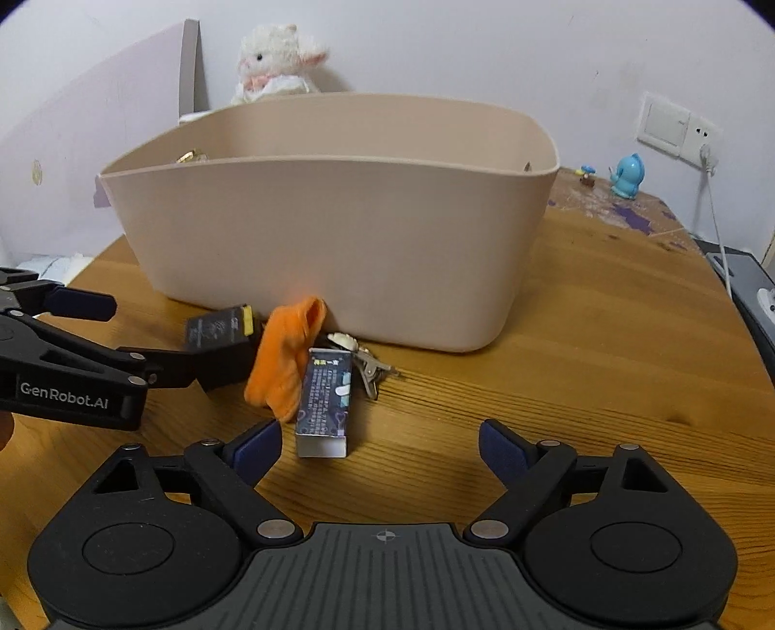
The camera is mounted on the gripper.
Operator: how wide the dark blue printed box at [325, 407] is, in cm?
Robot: 2.4 cm
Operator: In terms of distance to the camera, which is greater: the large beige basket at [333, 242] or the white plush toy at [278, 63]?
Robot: the white plush toy
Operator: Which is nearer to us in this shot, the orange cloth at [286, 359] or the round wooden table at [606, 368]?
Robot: the orange cloth
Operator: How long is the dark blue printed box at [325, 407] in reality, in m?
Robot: 0.056 m
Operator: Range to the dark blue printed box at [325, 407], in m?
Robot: 0.167 m
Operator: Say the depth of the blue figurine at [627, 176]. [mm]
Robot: 412 mm
